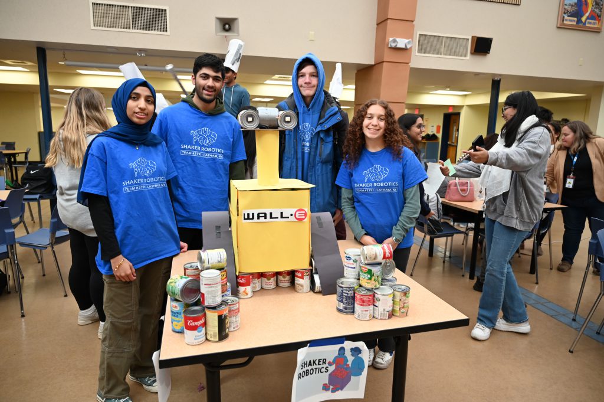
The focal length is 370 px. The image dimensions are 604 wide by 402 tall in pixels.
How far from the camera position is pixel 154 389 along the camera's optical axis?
1.95 meters

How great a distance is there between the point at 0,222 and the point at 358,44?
215 inches

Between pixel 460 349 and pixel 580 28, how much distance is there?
24.0ft

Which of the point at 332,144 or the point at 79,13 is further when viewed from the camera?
the point at 79,13

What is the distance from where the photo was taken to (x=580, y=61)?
7.07 meters

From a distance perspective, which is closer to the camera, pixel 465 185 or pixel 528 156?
pixel 528 156

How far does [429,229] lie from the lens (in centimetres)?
365

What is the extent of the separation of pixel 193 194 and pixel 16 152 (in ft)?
29.4

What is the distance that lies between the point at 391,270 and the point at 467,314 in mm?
1939

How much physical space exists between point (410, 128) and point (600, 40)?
667 cm

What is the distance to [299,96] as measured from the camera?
2.16 metres

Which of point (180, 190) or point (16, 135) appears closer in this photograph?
point (180, 190)

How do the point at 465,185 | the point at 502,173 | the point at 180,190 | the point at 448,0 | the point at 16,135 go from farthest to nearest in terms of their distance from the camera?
the point at 16,135, the point at 448,0, the point at 465,185, the point at 502,173, the point at 180,190

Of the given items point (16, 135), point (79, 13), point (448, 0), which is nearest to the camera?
point (79, 13)

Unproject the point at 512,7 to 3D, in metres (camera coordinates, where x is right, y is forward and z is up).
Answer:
(3.72, 6.61, 3.42)

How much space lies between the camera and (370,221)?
79.2 inches

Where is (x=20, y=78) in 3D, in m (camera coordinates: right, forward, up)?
(-7.01, 9.32, 3.04)

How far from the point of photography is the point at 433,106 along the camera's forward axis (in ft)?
47.8

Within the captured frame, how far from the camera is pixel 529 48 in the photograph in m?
6.83

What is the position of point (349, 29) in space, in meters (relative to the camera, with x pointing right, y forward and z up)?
(0.78, 6.16, 2.83)

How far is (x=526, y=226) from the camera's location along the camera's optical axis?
2.30m

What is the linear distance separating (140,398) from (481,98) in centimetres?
1269

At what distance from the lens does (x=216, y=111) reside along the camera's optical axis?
80.0 inches
